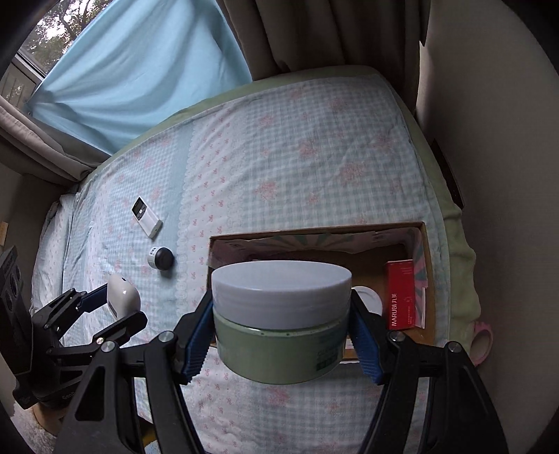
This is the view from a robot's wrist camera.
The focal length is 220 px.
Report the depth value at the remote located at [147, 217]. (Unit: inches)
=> The camera is 20.0in from the remote located at [147, 217].
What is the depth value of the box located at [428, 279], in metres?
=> Maybe 0.217m.
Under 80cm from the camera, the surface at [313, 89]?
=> yes
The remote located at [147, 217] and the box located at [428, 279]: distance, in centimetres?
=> Estimated: 63.3cm.
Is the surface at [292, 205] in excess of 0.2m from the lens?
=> yes
